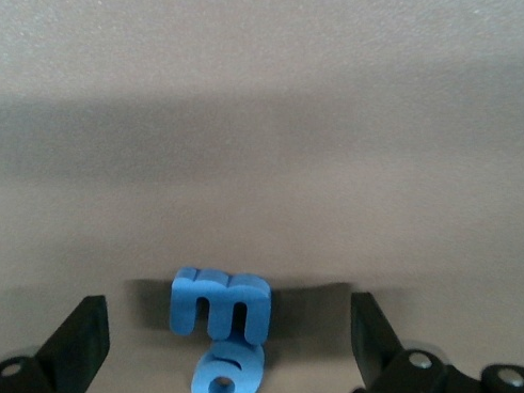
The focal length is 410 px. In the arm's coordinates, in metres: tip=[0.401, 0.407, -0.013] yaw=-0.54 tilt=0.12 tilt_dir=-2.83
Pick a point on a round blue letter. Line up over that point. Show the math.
Round blue letter: at (229, 374)
Going straight down, the gripper lands at: (230, 299)
Offset right in the picture ~ 0.002 m
Offset up in the picture ~ -0.022 m
Picture right, in the arm's axes = (cos(yaw), sin(yaw)) = (cos(-0.54), sin(-0.54)) = (0.858, -0.514)
Picture up, in the arm's axes = (-sin(yaw), cos(yaw)) = (0.514, 0.858)
Move = offset right * picture right + offset up * picture up = 0.002 * (0.858, -0.514) + (-0.022) * (0.514, 0.858) = (-0.010, -0.020) m
Target = tip + move = (0.401, 0.407) + (-0.010, -0.020) = (0.391, 0.387) m
Length of the move = sqrt((-0.010)**2 + (-0.020)**2) = 0.022 m
Already lined up (within 0.02 m)? 0.022 >= 0.02, so no
